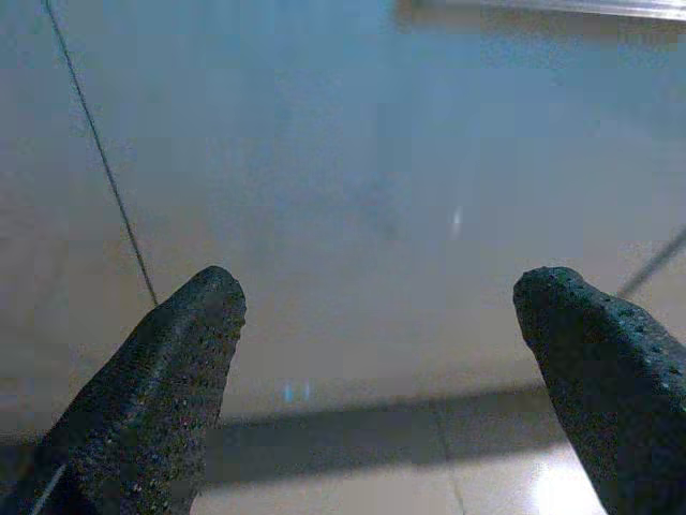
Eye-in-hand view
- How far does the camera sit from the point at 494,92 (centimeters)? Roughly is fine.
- About 31 centimeters from the camera.
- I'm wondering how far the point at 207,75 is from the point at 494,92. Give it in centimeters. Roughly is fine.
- approx 20 centimeters
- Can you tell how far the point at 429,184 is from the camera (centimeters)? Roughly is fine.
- I'd estimate 38 centimeters.
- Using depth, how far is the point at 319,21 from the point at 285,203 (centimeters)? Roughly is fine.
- I get 15 centimeters.
